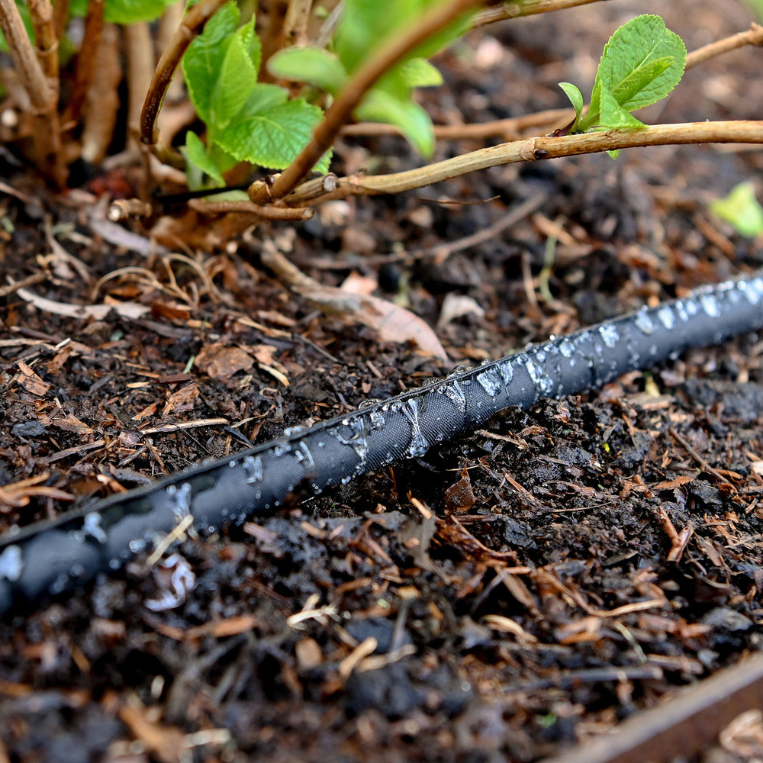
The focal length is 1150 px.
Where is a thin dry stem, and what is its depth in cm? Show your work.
Position in the image: (102, 98)
Edges: (93, 162), (114, 24)
Size in the image = √((114 − 93)² + (162 − 24)²) = 140 px
Physical size ≈ 5.0 cm
Distance = focal length × physical size ÷ size in the image = 1150 × 5.0 ÷ 140 = 41.1 cm
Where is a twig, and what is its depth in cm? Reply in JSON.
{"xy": [565, 114], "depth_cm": 39.4}
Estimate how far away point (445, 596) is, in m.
0.29
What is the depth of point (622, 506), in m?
0.32
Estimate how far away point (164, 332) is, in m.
0.36
